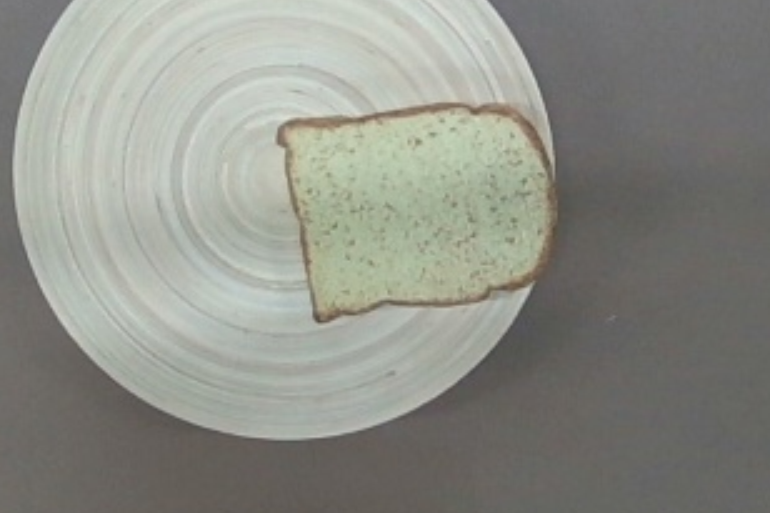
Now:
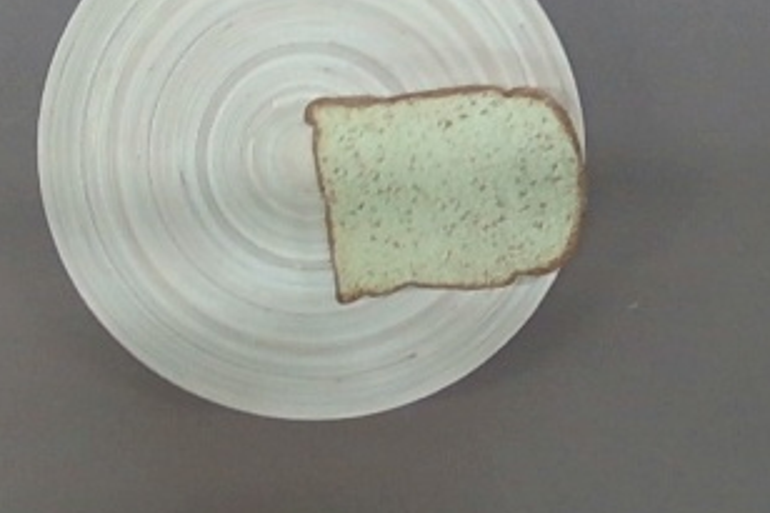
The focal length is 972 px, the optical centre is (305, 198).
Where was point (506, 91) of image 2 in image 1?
[474, 108]
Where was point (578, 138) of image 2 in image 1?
[547, 153]
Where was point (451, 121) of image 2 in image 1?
[420, 139]
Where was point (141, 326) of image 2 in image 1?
[121, 350]
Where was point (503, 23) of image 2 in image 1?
[469, 41]
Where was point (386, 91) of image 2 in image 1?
[356, 111]
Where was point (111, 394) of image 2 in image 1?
[94, 418]
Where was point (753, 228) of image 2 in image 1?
[727, 238]
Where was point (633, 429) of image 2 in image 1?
[615, 441]
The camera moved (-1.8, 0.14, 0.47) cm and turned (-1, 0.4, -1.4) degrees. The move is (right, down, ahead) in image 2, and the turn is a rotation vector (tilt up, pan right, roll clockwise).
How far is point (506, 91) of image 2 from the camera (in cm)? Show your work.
Match in image 1: (474, 108)
Lens distortion: small
Without the rotation = (474, 108) rotated by (1, -0.4, 1.4) degrees = (470, 95)
Disparity in x = 470 - 506 = -36 px
Pixels from centre = 470 - 305 = 165 px
Depth = (focal length × move right - pixels from centre × move ahead) / disparity = (972 × (-1.8) - 165 × 0.47) / (-36) = (-1749.6 - 77.55) / (-36) = -1827.15 / (-36) = 50.8 cm
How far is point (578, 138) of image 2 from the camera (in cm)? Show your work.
Match in image 1: (547, 153)
Lens distortion: small
Without the rotation = (547, 153) rotated by (1, -0.4, 1.4) degrees = (541, 142)
Disparity in x = 541 - 578 = -37 px
Pixels from centre = 541 - 305 = 236 px
Depth = (focal length × move right - pixels from centre × move ahead) / disparity = (972 × (-1.8) - 236 × 0.47) / (-37) = (-1749.6 - 110.92) / (-37) = -1860.52 / (-37) = 50.3 cm
